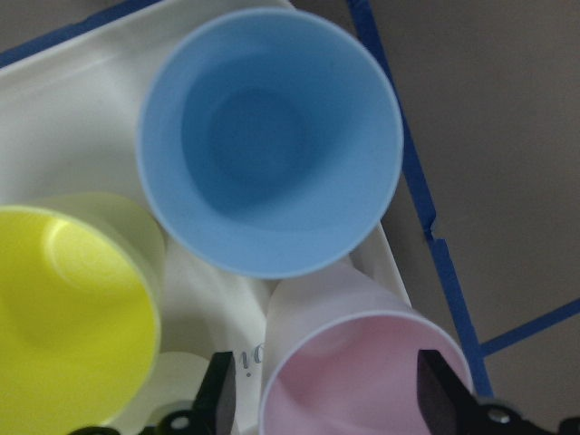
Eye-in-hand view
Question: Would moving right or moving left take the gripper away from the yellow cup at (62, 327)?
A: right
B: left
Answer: A

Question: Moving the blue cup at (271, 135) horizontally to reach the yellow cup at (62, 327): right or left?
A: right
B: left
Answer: B

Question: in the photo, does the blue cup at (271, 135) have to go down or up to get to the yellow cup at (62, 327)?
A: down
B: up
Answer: A

